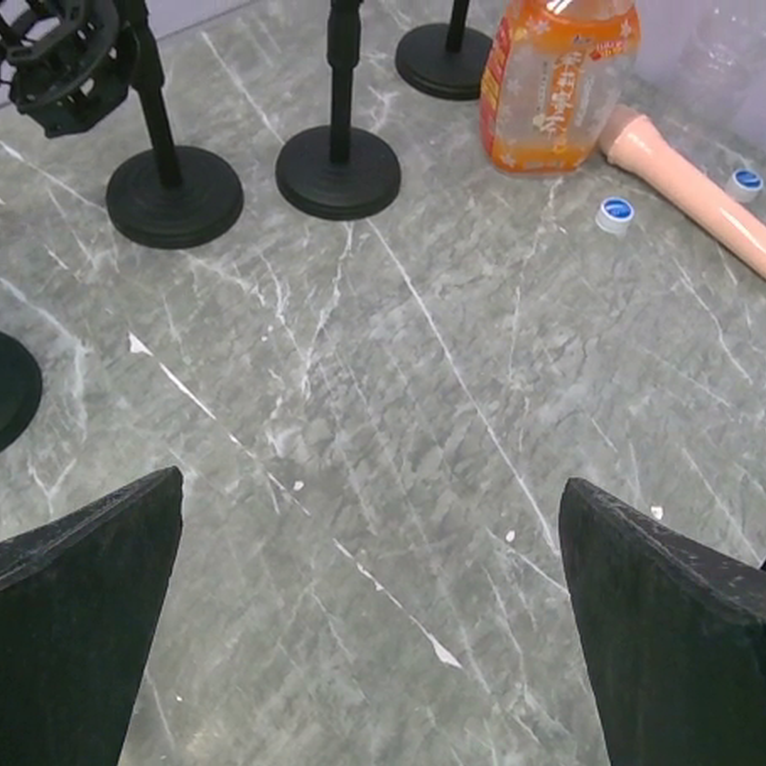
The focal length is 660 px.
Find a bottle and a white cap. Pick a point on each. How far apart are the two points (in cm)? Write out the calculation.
Bottle: at (561, 59), depth ≈ 51.3 cm
White cap: at (618, 211), depth ≈ 58.0 cm
Gap across the image ≈ 12.0 cm
Depth gap = 58.0 - 51.3 = 6.7 cm
Distance = √(gap across the image² + depth gap²) = √(12.0² + 6.7²) = 13.7 cm
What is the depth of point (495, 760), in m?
0.365
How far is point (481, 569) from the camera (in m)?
0.419
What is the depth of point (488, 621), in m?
0.403
